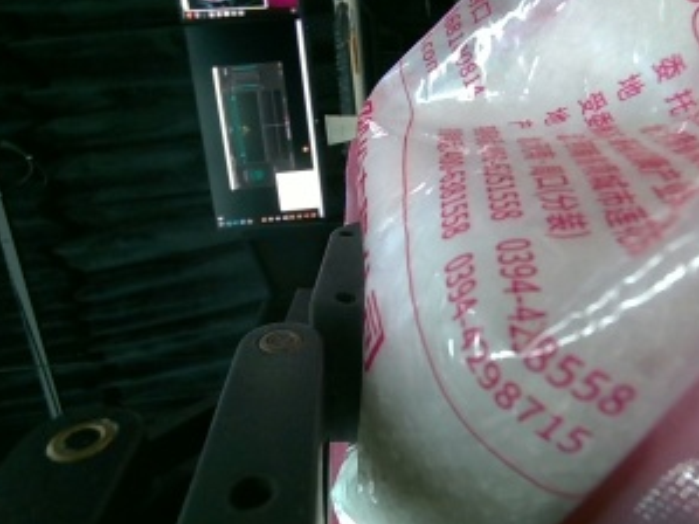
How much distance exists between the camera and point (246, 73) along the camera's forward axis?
1.98 meters

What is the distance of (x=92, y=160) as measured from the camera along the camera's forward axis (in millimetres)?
2544

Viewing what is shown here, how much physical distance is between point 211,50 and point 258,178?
50.1 cm

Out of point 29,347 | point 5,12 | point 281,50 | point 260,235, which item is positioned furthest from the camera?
point 29,347

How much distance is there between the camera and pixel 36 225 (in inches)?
103.71

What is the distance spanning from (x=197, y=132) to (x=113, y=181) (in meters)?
0.48

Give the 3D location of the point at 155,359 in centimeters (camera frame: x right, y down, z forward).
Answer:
(-101.0, 51.1, 278.3)

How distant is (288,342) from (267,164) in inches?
79.96

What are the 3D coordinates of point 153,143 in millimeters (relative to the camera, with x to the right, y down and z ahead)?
(-918, -558, 2506)

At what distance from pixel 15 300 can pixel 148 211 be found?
2.752ft

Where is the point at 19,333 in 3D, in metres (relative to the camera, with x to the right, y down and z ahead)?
(-1.676, 0.366, 2.777)

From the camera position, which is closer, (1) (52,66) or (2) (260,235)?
(2) (260,235)

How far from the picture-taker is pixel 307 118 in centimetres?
199.7

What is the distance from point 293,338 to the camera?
8.0 cm

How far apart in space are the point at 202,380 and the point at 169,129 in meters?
1.29

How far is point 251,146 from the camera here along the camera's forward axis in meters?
2.04

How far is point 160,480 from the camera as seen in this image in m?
0.07

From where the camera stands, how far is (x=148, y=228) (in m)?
2.61

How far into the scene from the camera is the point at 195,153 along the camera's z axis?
2.50 metres

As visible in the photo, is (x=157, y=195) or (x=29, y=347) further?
(x=29, y=347)

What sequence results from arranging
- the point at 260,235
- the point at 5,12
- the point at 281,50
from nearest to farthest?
1. the point at 281,50
2. the point at 260,235
3. the point at 5,12

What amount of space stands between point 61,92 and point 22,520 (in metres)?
2.86

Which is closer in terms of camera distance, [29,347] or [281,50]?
[281,50]
